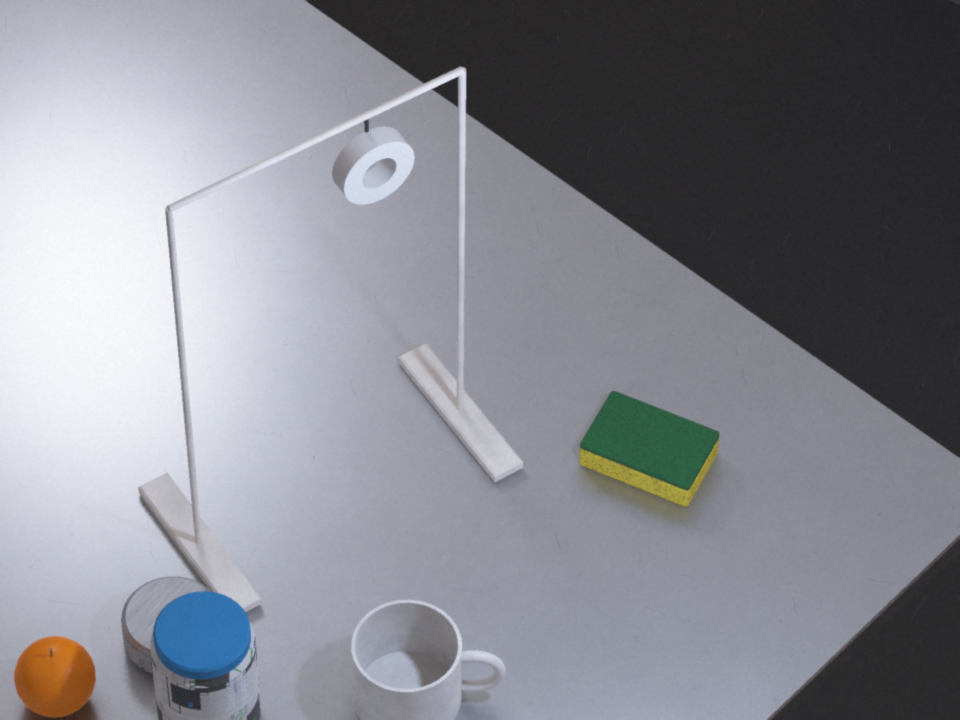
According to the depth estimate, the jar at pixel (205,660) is 299 cm from the camera.
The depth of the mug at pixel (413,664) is 314 cm.
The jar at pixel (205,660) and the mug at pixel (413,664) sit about 22 cm from each other.
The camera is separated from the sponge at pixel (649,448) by 325 cm.
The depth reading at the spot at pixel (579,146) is 443 cm.
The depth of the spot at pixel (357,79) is 356 cm.
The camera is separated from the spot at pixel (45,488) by 325 cm.
